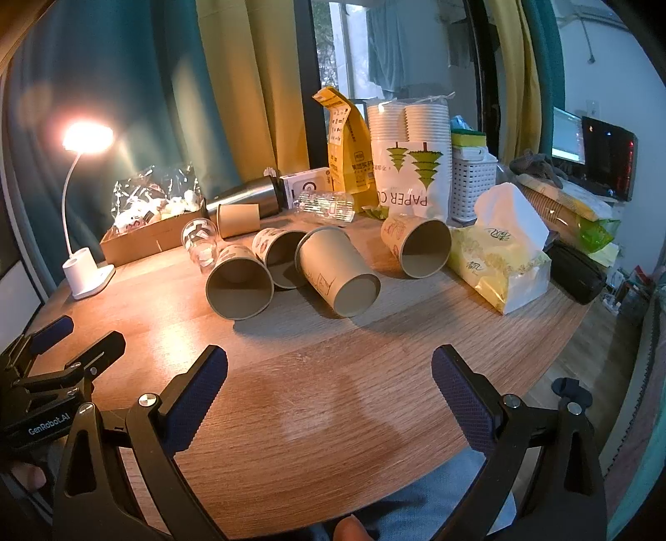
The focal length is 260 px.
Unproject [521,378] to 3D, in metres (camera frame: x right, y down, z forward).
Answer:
(0.164, 0.092, 0.160)

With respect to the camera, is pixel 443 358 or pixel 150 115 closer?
pixel 443 358

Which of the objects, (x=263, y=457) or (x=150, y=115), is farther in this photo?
(x=150, y=115)

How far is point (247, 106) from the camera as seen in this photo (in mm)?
432

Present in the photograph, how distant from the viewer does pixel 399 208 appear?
420mm

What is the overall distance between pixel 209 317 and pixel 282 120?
0.44m

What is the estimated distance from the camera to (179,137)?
18.84 inches

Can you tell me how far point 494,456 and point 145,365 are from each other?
297 millimetres

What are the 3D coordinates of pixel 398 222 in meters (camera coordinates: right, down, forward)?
(0.084, -0.061, 0.309)

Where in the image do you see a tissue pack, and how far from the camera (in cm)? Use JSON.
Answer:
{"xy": [499, 262], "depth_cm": 22.8}

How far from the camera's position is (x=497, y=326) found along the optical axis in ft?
0.71

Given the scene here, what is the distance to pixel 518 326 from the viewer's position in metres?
0.21

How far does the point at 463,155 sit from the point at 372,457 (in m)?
0.42

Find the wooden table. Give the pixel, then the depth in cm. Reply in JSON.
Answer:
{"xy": [333, 395], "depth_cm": 18.0}

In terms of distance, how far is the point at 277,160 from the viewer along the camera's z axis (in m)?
0.55

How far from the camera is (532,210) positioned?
0.23m

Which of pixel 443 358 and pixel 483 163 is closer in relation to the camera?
pixel 443 358

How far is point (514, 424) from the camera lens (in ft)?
0.17

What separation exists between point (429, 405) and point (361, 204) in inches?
16.04
